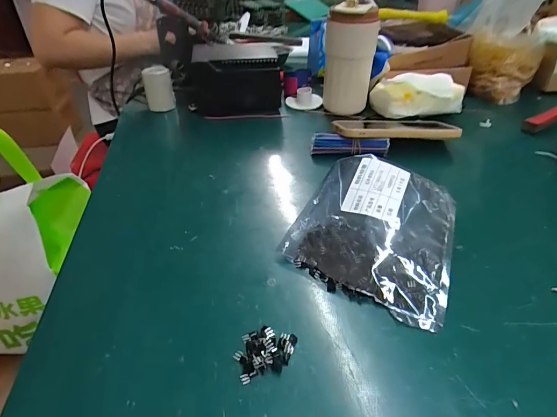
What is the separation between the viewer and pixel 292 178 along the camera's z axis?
0.450 meters

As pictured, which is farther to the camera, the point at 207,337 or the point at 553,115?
the point at 553,115

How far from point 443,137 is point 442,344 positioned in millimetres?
329

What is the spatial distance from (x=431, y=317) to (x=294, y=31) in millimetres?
1498

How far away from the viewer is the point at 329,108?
61.1 centimetres

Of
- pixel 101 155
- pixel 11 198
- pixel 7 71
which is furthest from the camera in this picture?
pixel 7 71

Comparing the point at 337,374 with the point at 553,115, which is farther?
the point at 553,115

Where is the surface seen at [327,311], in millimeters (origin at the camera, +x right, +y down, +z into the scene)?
(39, 82, 287)

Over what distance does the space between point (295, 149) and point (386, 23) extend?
16.05 inches

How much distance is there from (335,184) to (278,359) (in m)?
0.187

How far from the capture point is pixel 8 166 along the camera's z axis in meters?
0.510

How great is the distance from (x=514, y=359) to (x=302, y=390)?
0.487 feet

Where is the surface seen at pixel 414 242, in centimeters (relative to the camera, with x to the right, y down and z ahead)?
(12.8, 3.2, 34.1)

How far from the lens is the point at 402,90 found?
55.1cm

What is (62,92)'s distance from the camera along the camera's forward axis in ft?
3.573

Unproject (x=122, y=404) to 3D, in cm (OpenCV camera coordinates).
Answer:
(-9.7, 12.2, 22.6)

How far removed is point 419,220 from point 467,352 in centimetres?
14.3

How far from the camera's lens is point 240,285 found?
0.311 m

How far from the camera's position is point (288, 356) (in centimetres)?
25.3

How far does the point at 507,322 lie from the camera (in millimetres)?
277

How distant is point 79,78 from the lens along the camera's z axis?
99.4 cm

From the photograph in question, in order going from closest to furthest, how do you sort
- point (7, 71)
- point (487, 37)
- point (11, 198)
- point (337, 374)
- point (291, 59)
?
point (337, 374)
point (11, 198)
point (487, 37)
point (291, 59)
point (7, 71)

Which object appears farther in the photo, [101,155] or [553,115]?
[101,155]
